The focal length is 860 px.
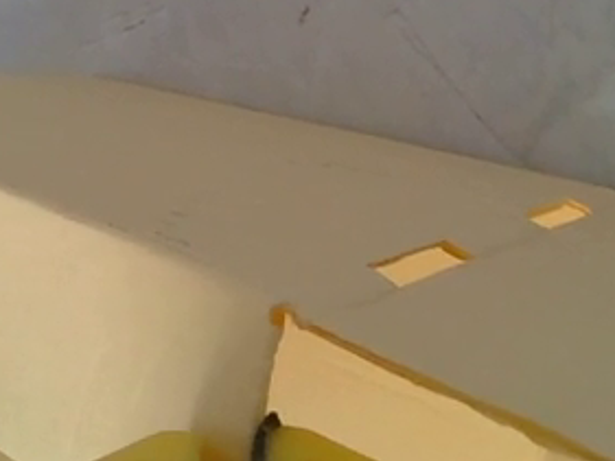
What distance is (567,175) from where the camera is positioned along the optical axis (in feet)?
0.564

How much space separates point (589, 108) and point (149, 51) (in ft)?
0.382

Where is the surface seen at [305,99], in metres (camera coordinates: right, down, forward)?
(-0.001, -0.031, 0.203)

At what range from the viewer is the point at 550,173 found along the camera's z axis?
0.174m

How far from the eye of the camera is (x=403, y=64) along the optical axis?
18.7 cm

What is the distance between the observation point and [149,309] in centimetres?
9.3

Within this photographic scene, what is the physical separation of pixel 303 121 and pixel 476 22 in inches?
1.83

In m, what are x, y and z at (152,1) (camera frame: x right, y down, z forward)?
(-0.042, -0.062, 0.225)

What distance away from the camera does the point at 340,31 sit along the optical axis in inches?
7.67

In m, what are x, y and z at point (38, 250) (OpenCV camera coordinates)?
(-0.033, 0.002, 0.104)

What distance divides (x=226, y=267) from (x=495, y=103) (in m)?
0.102

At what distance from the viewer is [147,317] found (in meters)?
0.093

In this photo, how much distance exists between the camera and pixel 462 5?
0.584 ft

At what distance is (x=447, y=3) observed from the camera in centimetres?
18.0

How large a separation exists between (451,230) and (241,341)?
4.8 centimetres

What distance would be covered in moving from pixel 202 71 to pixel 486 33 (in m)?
0.076

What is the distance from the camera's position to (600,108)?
6.54 inches
